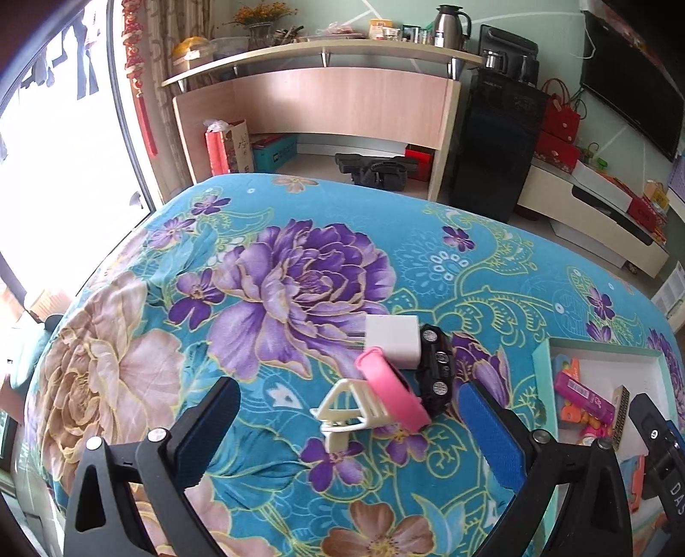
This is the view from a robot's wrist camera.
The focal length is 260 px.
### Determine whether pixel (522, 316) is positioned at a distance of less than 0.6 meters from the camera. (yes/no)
yes

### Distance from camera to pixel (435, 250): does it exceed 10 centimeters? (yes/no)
yes

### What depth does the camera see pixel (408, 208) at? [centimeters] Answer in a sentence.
Pixel (408, 208) lies at roughly 34.3 centimeters from the camera.

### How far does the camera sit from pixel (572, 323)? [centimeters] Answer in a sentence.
The distance between the lens and pixel (572, 323) is 23.1 centimeters.

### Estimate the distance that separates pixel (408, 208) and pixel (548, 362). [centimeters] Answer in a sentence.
The Euclidean distance from pixel (408, 208) to pixel (548, 362) measures 26.3 centimeters.

